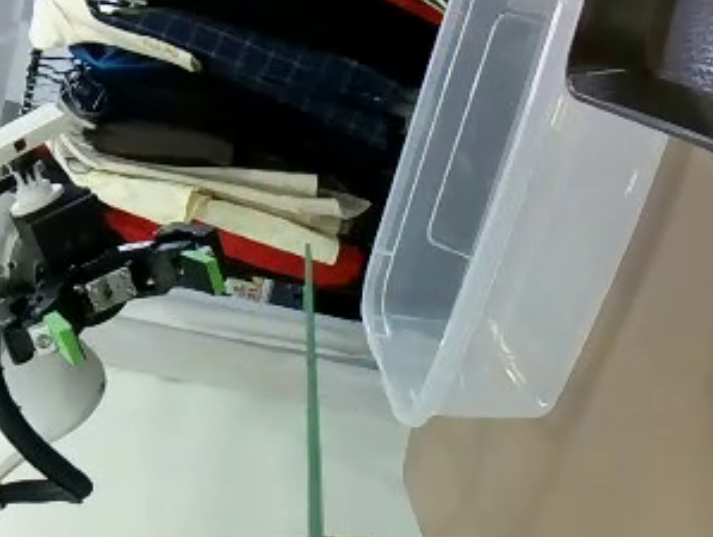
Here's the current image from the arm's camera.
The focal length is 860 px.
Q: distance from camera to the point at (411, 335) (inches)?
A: About 25.2 inches.
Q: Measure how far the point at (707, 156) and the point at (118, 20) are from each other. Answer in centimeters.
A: That's roughly 134.0 centimeters.
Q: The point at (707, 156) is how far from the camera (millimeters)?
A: About 458 millimeters from the camera.
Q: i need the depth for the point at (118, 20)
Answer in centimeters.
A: I'd say 155.8 centimeters.
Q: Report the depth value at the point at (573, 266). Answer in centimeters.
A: Close to 50.4 centimeters.
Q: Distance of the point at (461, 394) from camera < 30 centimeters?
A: nope
